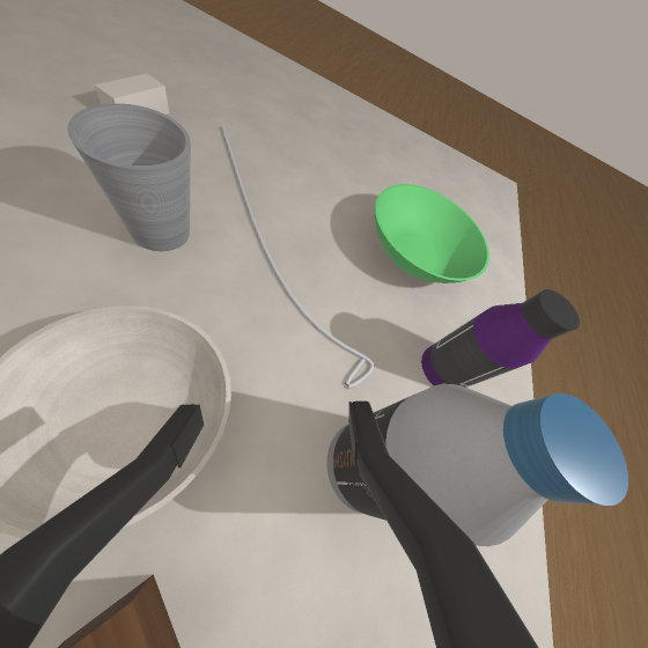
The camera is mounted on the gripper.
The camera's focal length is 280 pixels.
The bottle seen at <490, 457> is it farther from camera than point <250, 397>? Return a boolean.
false
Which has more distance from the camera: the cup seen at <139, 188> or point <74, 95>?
point <74, 95>
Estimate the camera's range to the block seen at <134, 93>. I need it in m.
0.290 meters
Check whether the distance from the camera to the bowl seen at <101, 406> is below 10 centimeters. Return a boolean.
false
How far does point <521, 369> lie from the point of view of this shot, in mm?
303 millimeters
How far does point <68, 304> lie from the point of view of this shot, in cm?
20.2 centimeters
